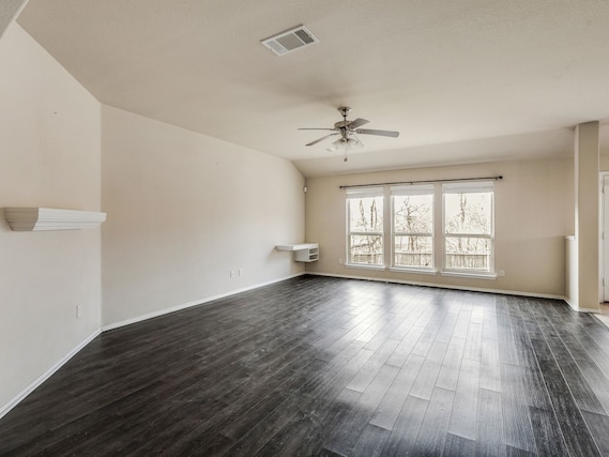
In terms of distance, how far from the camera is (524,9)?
2.04 meters

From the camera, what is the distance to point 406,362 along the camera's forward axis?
287 cm

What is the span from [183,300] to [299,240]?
144 inches

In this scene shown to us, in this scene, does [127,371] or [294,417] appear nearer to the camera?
[294,417]

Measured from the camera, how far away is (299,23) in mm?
2183

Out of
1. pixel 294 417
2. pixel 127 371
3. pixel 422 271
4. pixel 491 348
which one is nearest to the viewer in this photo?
pixel 294 417

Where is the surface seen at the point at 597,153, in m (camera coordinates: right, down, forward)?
(4.22, -1.08, 4.32)

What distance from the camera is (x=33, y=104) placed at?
247cm

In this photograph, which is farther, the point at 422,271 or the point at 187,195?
the point at 422,271

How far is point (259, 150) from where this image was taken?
6.15 m

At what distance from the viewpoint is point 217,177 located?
17.3ft

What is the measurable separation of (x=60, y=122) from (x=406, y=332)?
14.2 feet

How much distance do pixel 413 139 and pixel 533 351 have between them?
3.64 metres

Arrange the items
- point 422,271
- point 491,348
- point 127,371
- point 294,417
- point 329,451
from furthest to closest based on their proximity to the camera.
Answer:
point 422,271 > point 491,348 > point 127,371 > point 294,417 > point 329,451

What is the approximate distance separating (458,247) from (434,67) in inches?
172

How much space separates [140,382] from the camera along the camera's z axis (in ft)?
8.16

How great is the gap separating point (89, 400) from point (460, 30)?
13.0 feet

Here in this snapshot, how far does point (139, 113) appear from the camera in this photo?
4.00 meters

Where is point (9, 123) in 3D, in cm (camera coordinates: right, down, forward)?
(-220, -78, 221)

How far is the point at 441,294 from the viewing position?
5613 mm

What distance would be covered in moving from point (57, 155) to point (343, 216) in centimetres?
572

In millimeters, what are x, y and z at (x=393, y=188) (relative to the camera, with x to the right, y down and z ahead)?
(2025, -907, 6820)

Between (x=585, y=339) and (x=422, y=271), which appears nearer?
(x=585, y=339)
